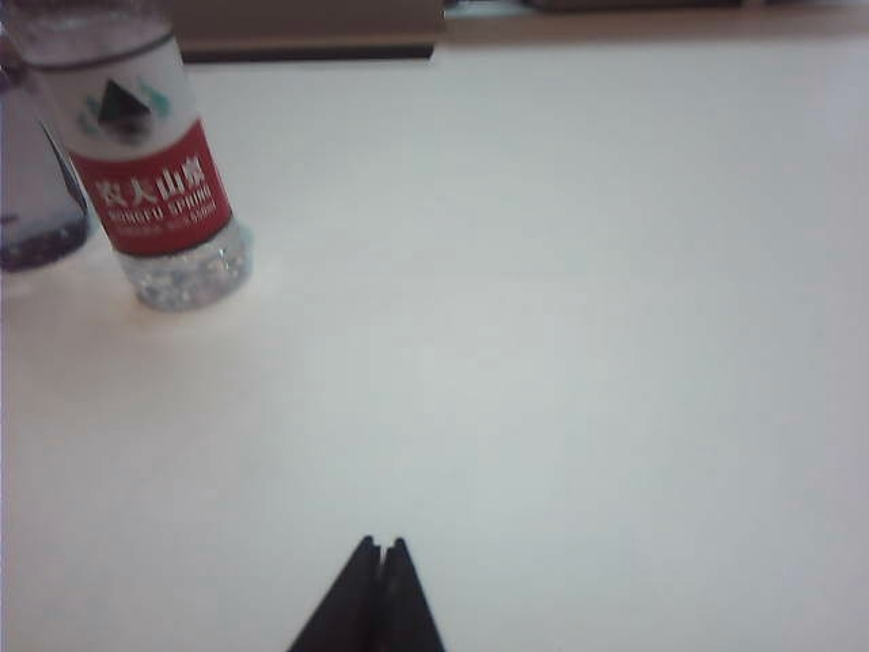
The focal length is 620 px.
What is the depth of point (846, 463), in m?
0.228
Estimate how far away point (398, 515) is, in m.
0.227
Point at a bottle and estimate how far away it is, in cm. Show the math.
Position in the image: (151, 169)
Endpoints: (73, 165), (200, 120)
Size in the image = √((200 − 73)² + (165 − 120)²) = 135 px
Actual size ≈ 5.9 cm
Depth = focal length × actual size / size in the image = 620 × 5.9 / 135 = 27.1 cm
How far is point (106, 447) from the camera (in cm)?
26.4
